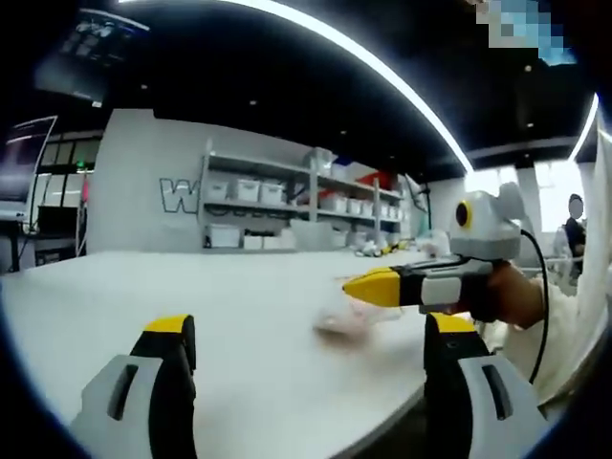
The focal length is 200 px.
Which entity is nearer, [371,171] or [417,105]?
[417,105]

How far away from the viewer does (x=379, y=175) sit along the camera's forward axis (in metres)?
3.966

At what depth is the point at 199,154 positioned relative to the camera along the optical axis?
2.407 m

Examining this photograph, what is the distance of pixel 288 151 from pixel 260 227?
139.0 cm

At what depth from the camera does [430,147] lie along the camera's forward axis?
355.0 centimetres

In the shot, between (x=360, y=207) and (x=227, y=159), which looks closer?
(x=227, y=159)

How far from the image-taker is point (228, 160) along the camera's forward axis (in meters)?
2.253

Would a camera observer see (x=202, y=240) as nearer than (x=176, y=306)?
No

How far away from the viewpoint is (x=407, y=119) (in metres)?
2.847

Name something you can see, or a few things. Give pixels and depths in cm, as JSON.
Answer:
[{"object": "white tabletop", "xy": [191, 287], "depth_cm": 37.6}]

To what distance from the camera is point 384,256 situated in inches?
43.77

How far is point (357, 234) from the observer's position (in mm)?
3364

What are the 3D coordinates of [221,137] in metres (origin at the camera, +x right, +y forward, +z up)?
(-1.326, 2.608, 1.371)

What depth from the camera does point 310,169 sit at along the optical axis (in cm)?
273.5

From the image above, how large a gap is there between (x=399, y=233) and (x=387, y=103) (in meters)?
2.486

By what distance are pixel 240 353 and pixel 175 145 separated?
301.1cm

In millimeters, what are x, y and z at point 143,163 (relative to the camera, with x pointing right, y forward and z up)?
(-2209, 1914, 863)

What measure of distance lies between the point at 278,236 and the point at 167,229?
145.4 centimetres
